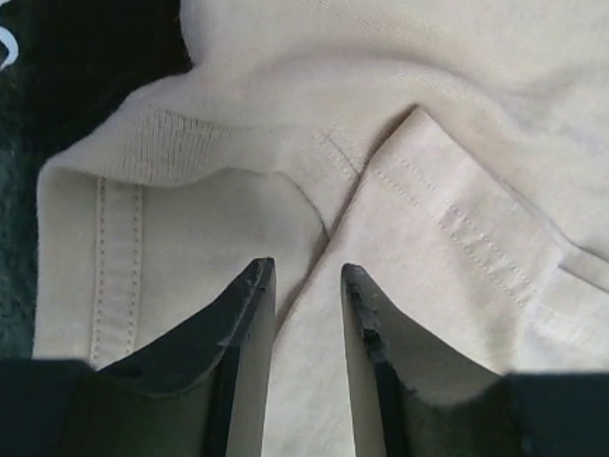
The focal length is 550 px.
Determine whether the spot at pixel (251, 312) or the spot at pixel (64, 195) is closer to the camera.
The spot at pixel (251, 312)
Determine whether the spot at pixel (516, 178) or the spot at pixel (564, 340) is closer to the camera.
The spot at pixel (516, 178)
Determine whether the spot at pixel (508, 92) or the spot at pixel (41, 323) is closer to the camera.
The spot at pixel (41, 323)
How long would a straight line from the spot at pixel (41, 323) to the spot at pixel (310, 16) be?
10.4 cm
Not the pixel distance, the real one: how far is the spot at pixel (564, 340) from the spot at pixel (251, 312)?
17.6 cm
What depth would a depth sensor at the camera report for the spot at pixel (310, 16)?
14.1 cm
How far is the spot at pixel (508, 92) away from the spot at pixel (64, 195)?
13.9 cm
